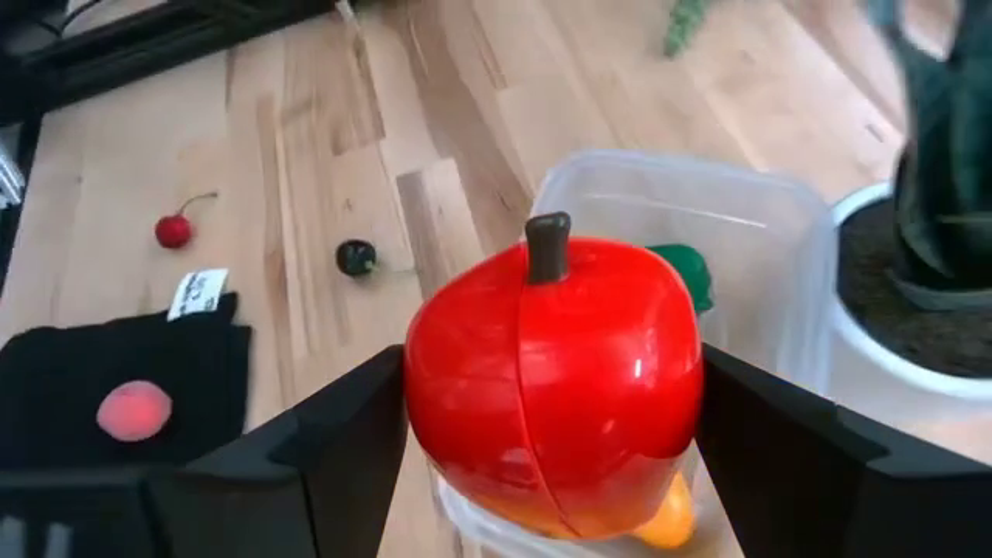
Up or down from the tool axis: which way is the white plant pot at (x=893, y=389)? down
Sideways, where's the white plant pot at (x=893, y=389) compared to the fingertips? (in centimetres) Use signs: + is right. 14.0
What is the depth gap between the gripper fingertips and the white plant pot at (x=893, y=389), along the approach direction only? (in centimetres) 7.1
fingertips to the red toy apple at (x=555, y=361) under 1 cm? no
